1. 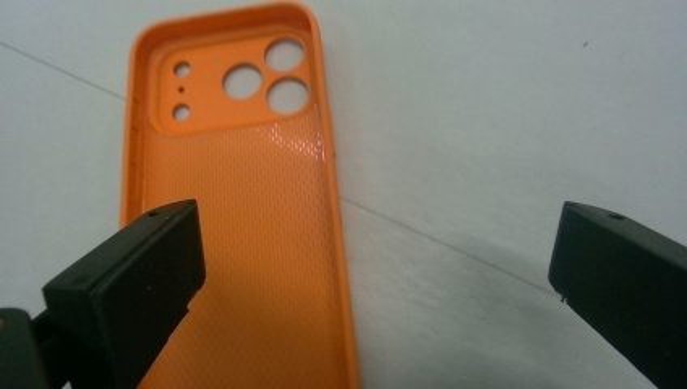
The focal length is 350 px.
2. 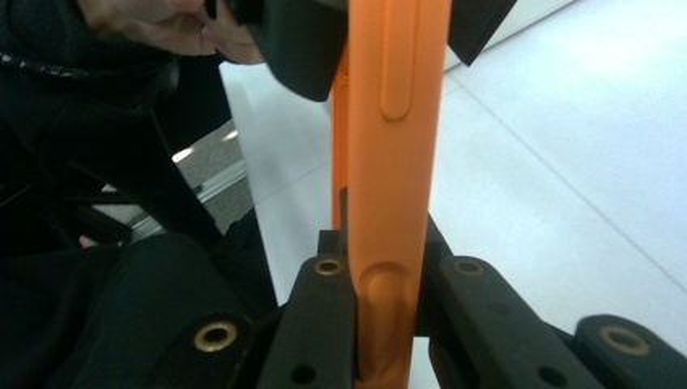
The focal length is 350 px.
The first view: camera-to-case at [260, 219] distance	0.127 m
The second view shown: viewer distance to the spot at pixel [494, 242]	0.210 m
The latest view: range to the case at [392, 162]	0.059 m
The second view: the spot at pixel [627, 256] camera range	0.180 m
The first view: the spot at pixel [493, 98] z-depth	0.133 m
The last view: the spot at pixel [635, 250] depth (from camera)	0.181 m
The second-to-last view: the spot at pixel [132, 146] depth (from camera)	0.135 m
